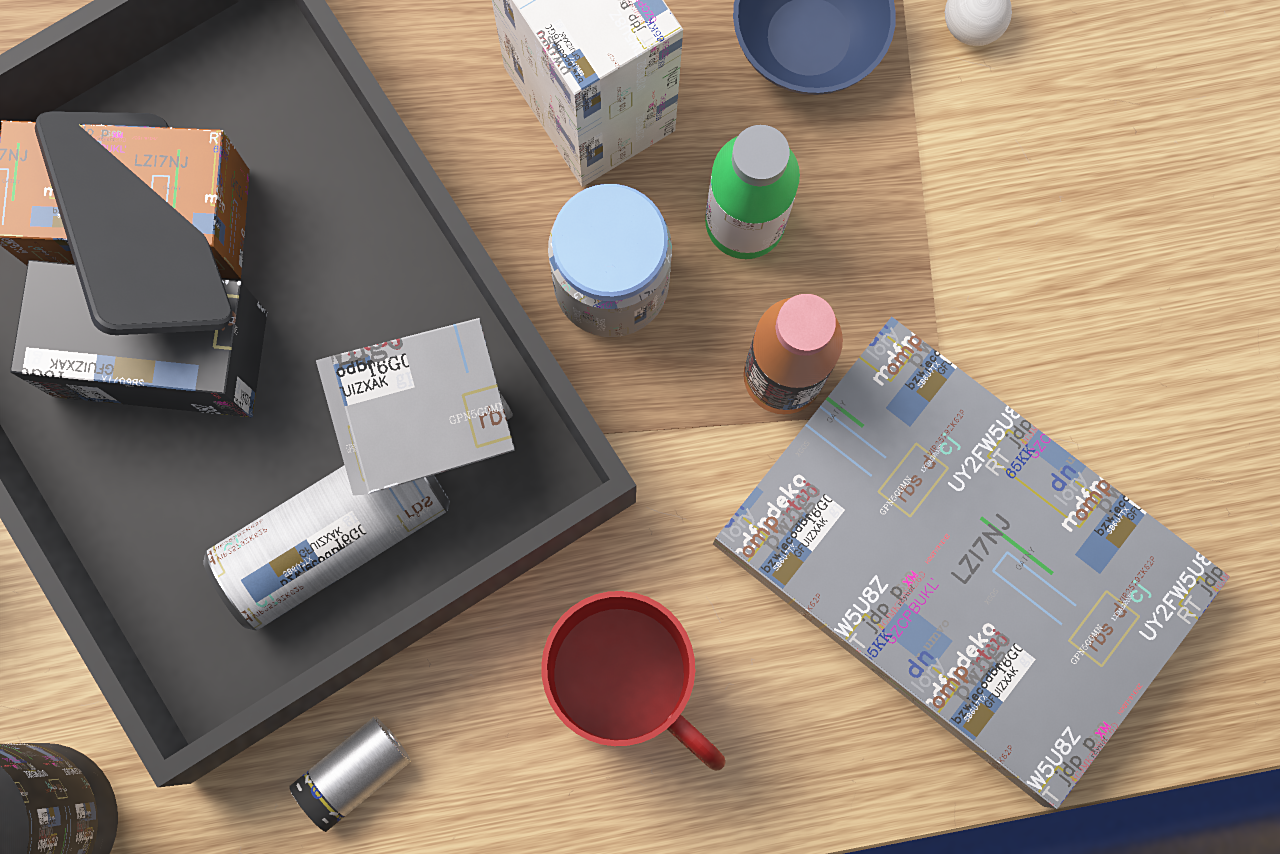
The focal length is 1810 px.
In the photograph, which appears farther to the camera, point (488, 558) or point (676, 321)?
point (676, 321)

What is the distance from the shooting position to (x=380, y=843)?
1.03 meters

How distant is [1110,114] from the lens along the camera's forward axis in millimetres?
1101

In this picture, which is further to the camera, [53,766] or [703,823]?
[703,823]

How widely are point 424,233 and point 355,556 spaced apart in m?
0.20

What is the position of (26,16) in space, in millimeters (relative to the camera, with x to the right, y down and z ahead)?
(-375, -251, 1104)

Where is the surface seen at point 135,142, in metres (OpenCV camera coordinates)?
(-0.282, -0.159, 1.011)

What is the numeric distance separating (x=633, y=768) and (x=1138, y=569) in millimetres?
307

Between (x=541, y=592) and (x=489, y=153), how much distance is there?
267 mm

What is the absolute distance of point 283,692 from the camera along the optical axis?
3.160 feet

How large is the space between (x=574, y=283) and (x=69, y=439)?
320 mm

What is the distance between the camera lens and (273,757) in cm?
103.3

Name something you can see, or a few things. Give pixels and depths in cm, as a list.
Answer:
- book [971, 563]: 101.8 cm
- battery [349, 774]: 100.0 cm

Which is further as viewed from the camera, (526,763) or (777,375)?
(526,763)

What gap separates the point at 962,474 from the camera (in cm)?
102.6

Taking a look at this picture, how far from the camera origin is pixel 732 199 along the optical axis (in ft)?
3.24

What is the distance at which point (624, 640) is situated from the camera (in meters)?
1.04

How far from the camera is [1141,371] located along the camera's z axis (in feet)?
3.52
